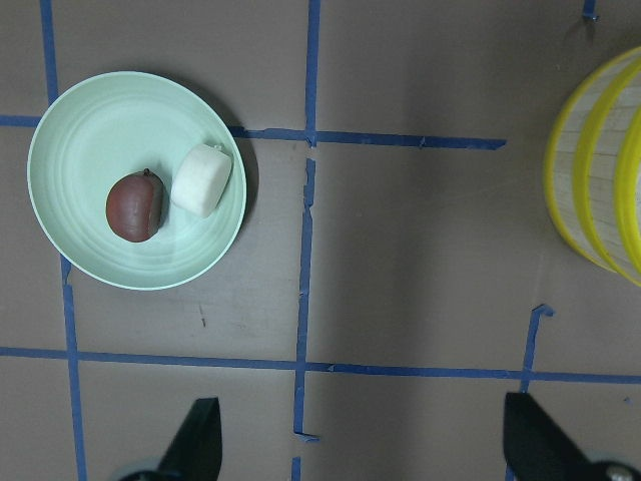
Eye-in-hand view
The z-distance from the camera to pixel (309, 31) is 41.6 cm.
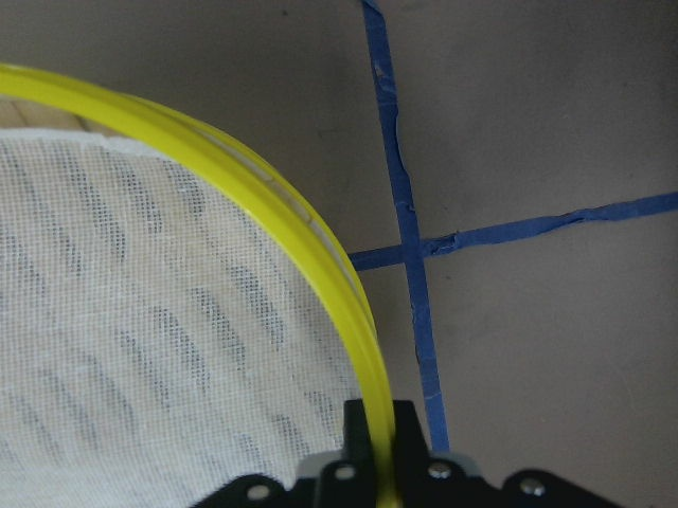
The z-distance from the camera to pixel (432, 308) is 26.6 cm.
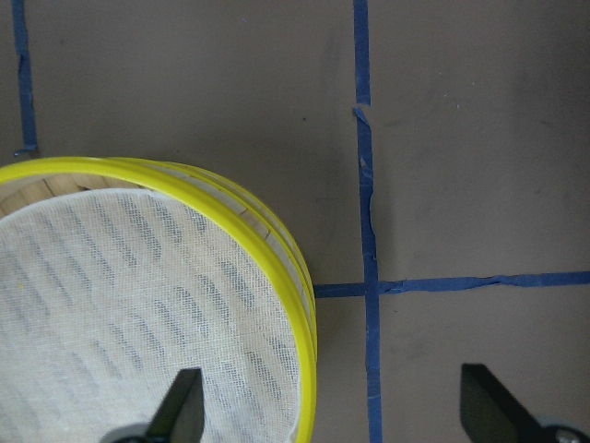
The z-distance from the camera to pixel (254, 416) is 23.1 cm.
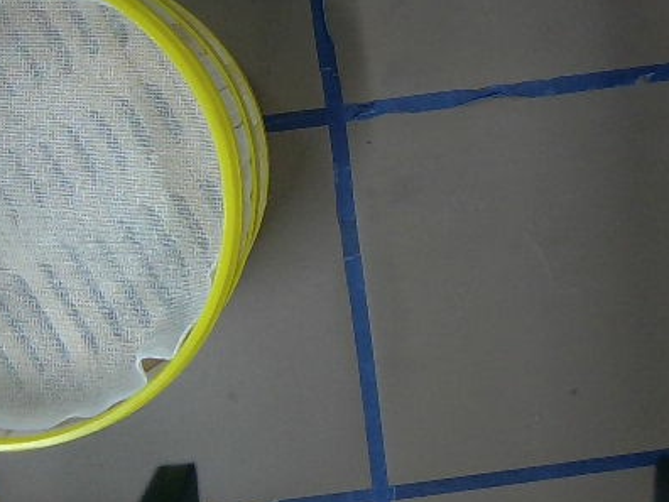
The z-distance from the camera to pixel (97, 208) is 36.7 cm.
